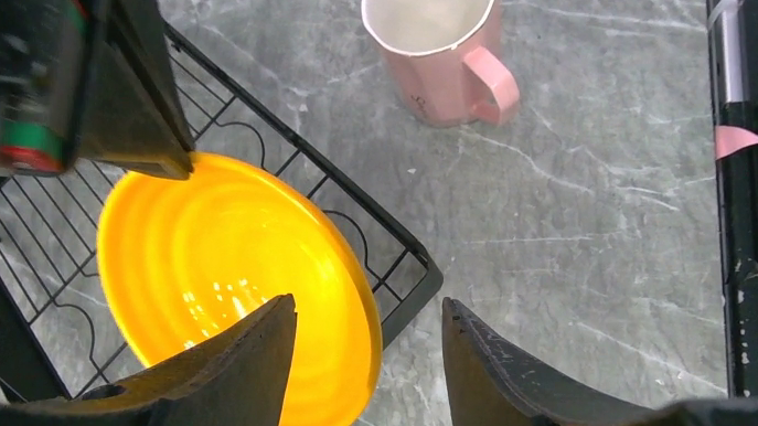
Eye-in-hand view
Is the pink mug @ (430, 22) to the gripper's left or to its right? The answer is right.
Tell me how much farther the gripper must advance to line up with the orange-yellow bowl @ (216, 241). Approx. 4.6 centimetres.
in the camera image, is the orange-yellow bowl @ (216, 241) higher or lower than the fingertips In the camera image, the orange-yellow bowl @ (216, 241) appears higher than the fingertips.
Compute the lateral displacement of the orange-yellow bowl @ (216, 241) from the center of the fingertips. About 6.4 centimetres left.
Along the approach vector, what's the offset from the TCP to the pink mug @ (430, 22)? The pink mug @ (430, 22) is 26.3 centimetres ahead.
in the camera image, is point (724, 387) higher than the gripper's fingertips No.
